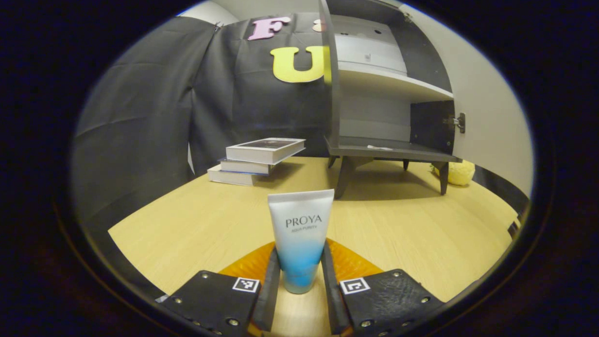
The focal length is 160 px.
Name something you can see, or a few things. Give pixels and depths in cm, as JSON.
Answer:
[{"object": "wooden table", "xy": [195, 221], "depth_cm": 25.1}, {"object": "dark cabinet", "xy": [380, 84], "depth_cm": 32.9}, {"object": "white-to-blue tube", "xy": [300, 235], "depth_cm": 10.3}]

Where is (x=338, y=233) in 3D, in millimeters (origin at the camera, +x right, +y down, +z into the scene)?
(68, 130, 246)

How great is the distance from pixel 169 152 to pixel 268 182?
0.636m

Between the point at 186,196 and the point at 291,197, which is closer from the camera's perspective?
the point at 291,197

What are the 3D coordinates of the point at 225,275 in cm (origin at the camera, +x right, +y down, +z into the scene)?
(-4.8, 7.7, 6.7)

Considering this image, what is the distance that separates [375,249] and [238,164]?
0.408 m

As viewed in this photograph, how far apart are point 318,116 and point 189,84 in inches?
32.92

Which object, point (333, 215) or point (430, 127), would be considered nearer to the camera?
point (333, 215)

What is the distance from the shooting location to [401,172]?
0.553 m

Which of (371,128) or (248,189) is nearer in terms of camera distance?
(248,189)

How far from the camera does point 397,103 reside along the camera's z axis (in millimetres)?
490

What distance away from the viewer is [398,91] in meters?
0.353

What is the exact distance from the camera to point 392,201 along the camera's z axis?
34.2cm

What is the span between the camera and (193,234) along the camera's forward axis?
21.2 centimetres

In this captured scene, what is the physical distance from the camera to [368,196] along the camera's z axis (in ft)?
1.240

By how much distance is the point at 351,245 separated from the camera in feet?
0.697

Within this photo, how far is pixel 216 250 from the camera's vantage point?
185 millimetres

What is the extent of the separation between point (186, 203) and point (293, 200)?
36.6 cm
